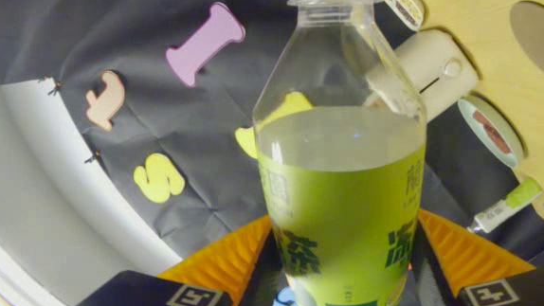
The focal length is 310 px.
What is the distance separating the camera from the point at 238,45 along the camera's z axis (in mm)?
867

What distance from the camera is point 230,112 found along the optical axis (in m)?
0.971

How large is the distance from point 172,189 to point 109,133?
0.395m

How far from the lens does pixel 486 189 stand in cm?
75.4

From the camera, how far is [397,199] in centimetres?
9.3

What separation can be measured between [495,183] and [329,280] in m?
0.891

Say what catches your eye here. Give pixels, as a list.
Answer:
- small tube [507, 207]
- round dish [491, 129]
- clear bottle [339, 186]

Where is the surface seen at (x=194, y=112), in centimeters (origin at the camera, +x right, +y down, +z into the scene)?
(-26.7, -14.6, 101.6)

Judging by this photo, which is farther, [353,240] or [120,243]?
[120,243]

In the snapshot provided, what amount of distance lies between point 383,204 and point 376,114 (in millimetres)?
34

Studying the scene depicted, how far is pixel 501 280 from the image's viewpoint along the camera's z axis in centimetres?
6.4

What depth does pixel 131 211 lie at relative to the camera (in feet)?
4.496

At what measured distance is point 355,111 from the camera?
84mm

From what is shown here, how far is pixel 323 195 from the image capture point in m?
0.092

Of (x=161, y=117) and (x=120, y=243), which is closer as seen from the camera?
(x=161, y=117)

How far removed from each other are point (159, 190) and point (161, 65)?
569 mm

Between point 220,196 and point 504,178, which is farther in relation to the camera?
point 220,196

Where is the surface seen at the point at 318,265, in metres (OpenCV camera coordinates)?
(0.014, 0.049, 0.107)
